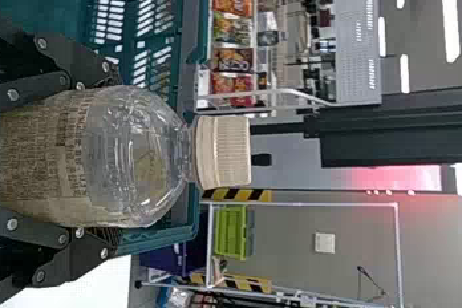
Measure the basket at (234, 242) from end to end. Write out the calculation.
Actual size ≈ 32.2 cm
Edge pixels: (234, 206), (234, 258)
Size in the image = 258 - 206 = 52 px
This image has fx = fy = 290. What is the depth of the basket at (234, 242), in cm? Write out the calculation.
Distance from the camera = focal length · actual size / size in the image = 290 · 32.2 / 52 = 179.6 cm
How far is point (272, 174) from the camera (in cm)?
211.3
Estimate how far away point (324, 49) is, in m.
6.693
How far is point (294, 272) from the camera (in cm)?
195.7
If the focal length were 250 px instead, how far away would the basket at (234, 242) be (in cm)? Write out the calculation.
Distance from the camera = focal length · actual size / size in the image = 250 · 32.2 / 52 = 154.8 cm
